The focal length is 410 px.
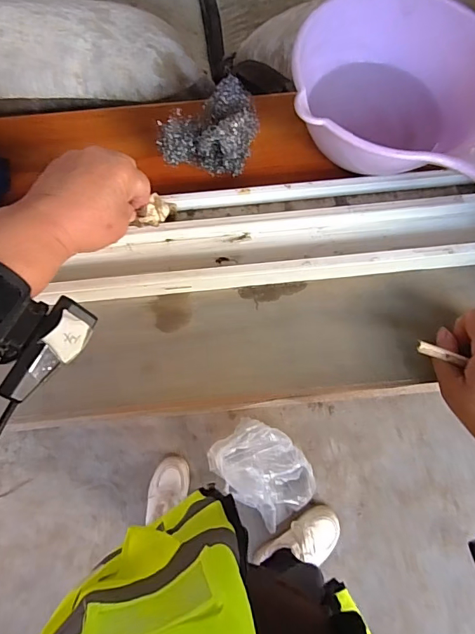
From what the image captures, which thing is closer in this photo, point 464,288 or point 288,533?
point 464,288

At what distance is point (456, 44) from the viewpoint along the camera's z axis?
34.4 cm

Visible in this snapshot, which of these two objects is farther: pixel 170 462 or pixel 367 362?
pixel 170 462

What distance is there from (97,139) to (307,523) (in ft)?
3.486

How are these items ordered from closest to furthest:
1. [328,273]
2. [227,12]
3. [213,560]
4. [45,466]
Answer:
1. [213,560]
2. [328,273]
3. [227,12]
4. [45,466]

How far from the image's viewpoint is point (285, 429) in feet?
4.070

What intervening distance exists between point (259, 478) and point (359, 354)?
0.809m

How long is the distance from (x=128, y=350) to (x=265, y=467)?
84.0 centimetres

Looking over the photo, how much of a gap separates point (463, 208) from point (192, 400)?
30.5 cm

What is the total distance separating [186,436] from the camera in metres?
1.258

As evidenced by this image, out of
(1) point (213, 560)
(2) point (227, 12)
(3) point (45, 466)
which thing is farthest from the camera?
(3) point (45, 466)

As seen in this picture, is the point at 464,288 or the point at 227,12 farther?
the point at 227,12

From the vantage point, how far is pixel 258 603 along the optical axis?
16.10 inches

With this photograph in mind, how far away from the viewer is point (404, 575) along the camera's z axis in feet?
3.819

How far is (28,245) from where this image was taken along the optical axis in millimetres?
243

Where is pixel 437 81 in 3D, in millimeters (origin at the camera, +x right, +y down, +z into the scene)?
(184, -218, 368)

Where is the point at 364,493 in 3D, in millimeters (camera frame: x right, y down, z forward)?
(333, 461, 1206)

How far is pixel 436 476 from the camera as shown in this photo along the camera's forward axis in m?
1.203

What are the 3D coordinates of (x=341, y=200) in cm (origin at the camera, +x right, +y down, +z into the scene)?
(10.1, -11.5, 40.2)

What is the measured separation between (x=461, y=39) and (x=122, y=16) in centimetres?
37.4

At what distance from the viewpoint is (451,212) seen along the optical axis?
38.8cm

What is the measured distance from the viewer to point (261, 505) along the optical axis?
44.19 inches

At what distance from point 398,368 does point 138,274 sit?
0.815ft
